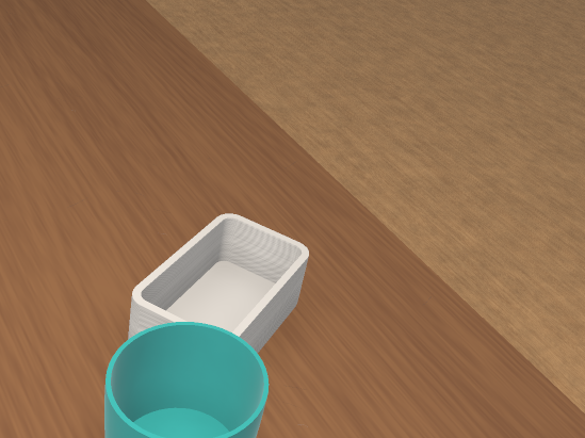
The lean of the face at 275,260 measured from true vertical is 0°.
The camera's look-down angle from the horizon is 35°.
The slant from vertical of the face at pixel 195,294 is 90°.
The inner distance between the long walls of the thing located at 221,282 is 85 millimeters.
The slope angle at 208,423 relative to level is 0°.
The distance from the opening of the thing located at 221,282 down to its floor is 54 millimeters.
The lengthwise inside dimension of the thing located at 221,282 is 148 millimeters.
